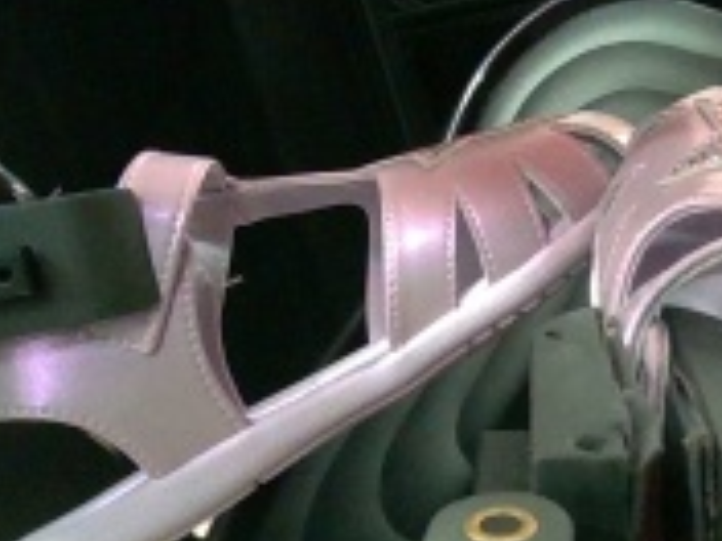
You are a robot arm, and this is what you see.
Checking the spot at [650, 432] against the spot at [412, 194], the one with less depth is the spot at [650, 432].
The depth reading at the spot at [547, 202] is 19.5 cm.
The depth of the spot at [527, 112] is 34.2 cm.
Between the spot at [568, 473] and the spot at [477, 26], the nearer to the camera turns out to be the spot at [568, 473].
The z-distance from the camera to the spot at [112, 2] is 122.2 cm.
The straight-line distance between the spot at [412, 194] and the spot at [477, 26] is 119.3 cm.
